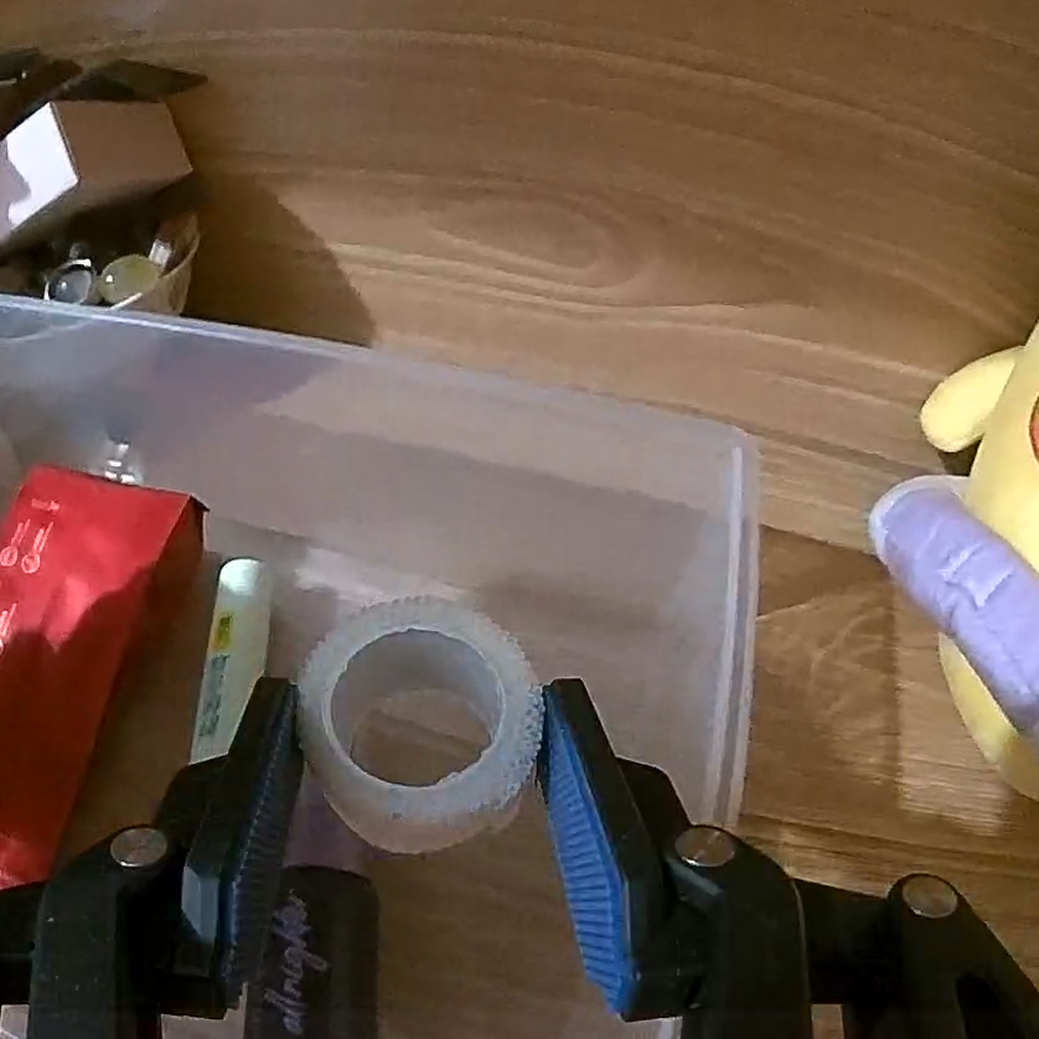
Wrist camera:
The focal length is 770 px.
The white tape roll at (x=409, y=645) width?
36 millimetres
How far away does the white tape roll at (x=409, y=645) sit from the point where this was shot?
122 millimetres
